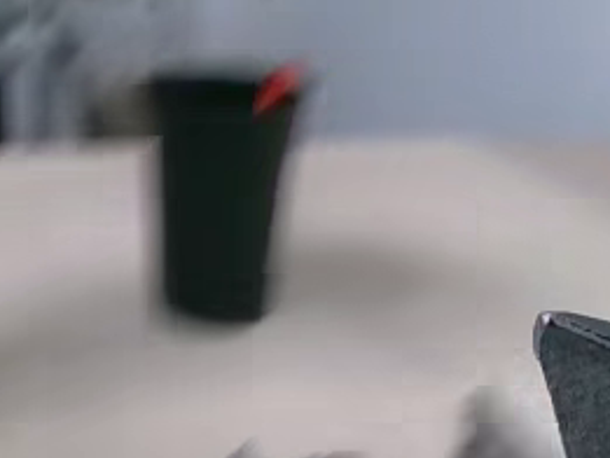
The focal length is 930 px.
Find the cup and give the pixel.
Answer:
[223, 220]

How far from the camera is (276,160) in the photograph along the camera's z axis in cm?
41.9

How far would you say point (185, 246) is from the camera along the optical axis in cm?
42.7

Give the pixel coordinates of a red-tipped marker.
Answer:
[281,87]

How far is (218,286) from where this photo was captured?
0.433 m

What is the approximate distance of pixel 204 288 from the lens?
17.07 inches
